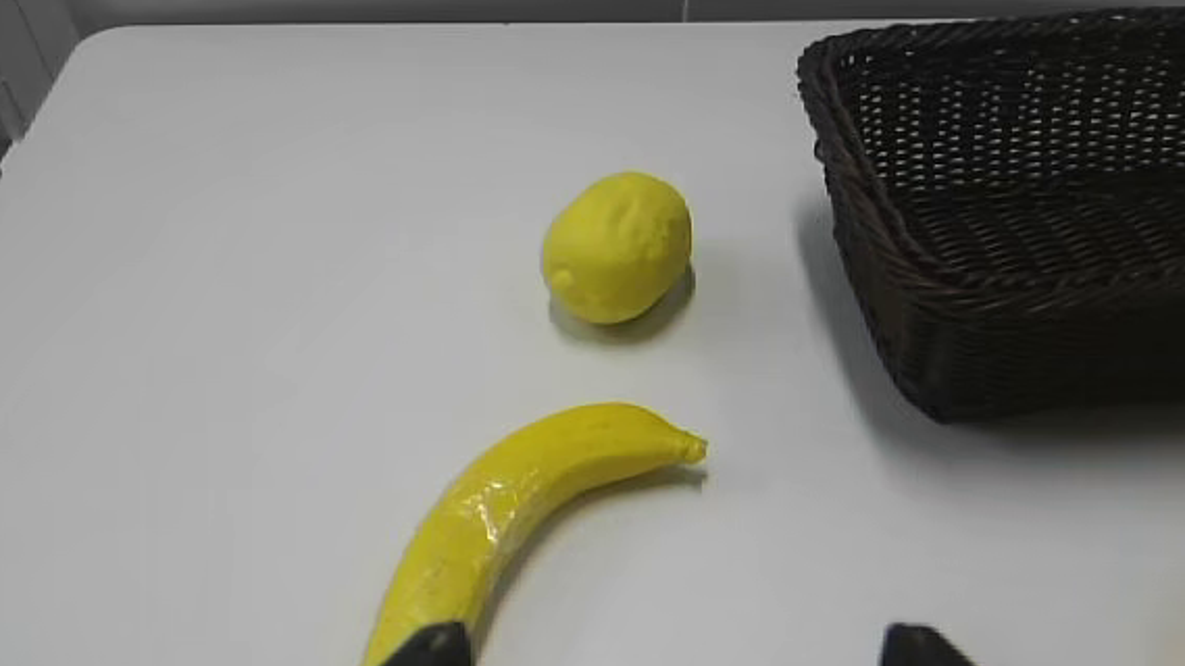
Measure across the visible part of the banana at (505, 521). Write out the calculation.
True span ≈ 13.6 cm
Endpoints: (380, 610), (658, 414)
Span in the image = sqrt((658 - 380)^2 + (610 - 414)^2) = 340 px
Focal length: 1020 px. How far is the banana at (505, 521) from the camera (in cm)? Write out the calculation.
Depth = focal length * true span / span in the image = 1020 * 13.6 / 340 = 40.8 cm
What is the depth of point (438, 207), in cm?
55.8
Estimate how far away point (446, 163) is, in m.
0.58
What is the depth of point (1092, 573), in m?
0.41
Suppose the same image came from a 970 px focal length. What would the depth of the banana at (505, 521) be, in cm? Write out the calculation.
Depth = focal length * true span / span in the image = 970 * 13.6 / 340 = 38.8 cm
